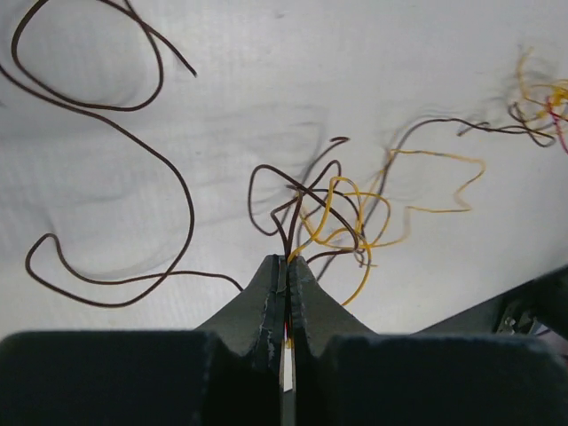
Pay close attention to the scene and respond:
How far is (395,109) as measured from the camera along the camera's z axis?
26.6cm

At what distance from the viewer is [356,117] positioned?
0.25 m

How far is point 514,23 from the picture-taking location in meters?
0.28

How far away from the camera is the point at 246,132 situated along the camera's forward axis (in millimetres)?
222

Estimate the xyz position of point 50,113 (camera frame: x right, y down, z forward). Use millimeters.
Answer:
(-105, -45, 175)

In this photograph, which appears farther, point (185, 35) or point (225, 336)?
point (185, 35)

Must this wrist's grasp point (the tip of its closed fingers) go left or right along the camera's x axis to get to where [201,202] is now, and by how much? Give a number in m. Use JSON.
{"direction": "left", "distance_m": 0.051}

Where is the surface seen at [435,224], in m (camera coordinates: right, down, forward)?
(0.138, 0.010, 0.348)

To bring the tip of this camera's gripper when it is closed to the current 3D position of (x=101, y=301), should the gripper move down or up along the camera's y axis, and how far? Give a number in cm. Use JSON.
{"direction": "down", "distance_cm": 3.3}

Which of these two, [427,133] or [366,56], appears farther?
[427,133]

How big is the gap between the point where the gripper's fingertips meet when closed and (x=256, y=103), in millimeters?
108

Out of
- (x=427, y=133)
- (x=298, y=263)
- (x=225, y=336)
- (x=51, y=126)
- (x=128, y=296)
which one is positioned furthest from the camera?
(x=427, y=133)

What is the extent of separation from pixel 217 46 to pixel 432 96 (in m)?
0.16

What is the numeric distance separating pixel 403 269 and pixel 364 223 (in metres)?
0.08

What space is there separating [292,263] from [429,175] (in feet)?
0.73

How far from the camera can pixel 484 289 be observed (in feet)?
1.48

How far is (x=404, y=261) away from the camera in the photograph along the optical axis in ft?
1.15

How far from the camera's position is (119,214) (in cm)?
21.1

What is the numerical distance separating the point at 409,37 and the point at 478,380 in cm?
25.8

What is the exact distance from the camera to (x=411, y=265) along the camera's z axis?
359 mm

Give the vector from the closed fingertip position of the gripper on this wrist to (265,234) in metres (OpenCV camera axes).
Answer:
(-0.014, -0.005, 0.116)

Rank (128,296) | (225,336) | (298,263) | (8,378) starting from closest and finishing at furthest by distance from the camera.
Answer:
(8,378) < (225,336) < (298,263) < (128,296)

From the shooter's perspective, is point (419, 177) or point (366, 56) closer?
point (366, 56)

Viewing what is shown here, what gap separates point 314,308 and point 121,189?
0.15 metres

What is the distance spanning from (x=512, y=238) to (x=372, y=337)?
1.533ft

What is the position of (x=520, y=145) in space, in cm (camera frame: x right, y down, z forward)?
(22.3, -6.3, 35.5)

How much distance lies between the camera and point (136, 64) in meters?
0.18
